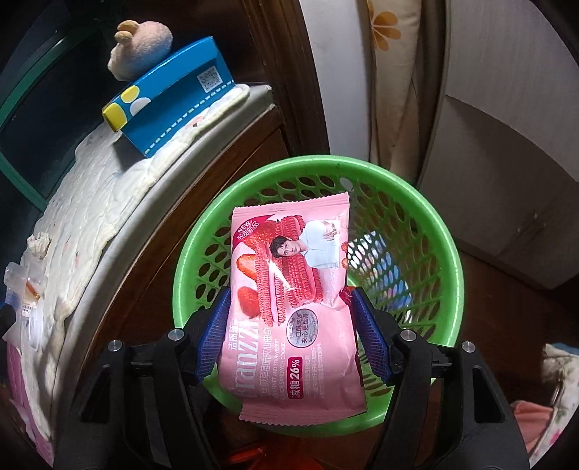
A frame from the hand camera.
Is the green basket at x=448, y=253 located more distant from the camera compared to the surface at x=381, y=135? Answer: No
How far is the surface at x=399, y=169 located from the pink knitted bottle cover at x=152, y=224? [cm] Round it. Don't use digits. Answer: No pink knitted bottle cover in this image
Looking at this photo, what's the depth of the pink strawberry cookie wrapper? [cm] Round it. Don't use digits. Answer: Eleven centimetres
